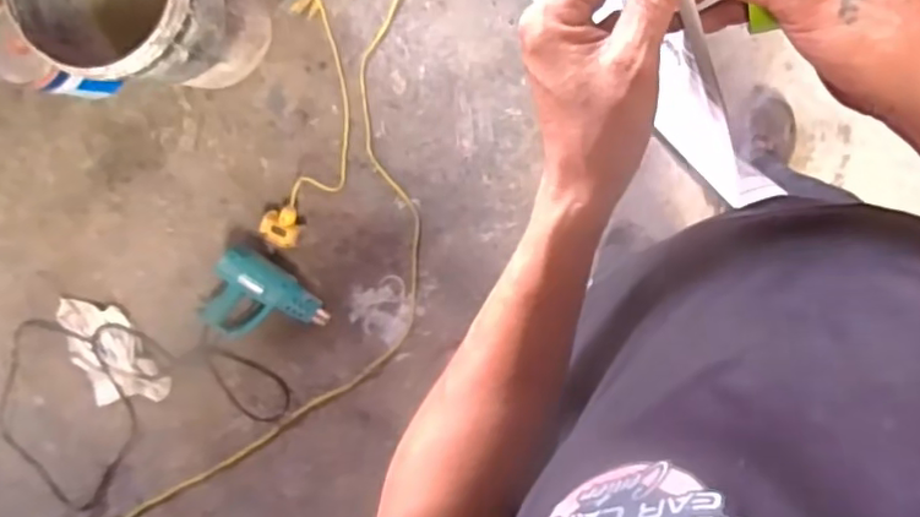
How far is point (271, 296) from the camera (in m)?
1.413
